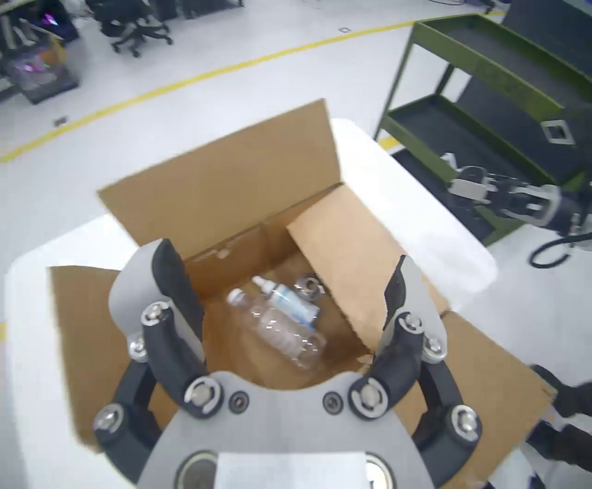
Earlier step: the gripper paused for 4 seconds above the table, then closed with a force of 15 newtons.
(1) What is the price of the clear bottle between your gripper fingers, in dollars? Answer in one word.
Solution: Unknown
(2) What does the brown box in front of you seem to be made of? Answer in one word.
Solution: Cardboard
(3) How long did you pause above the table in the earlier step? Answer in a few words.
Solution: 4 seconds
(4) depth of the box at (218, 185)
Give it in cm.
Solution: 27.6
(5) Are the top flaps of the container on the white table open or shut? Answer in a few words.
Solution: They are open
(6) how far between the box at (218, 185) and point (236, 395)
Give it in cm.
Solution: 25.7
